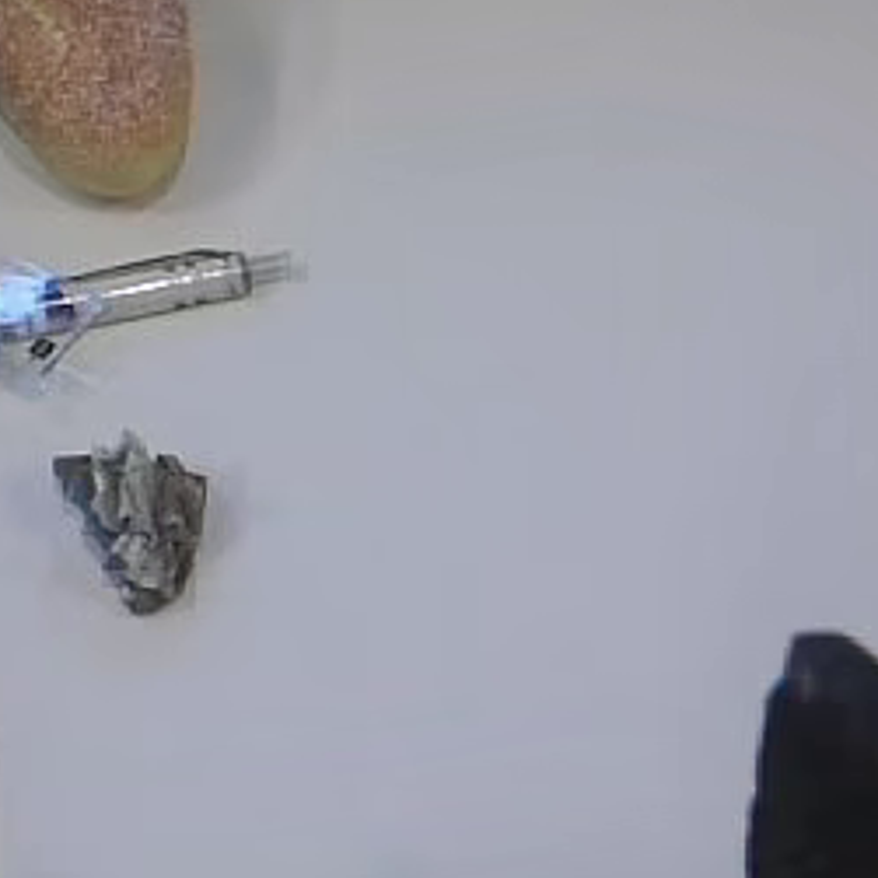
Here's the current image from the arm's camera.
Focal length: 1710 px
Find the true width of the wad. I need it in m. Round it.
0.03 meters
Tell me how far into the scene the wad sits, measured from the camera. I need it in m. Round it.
0.36 meters
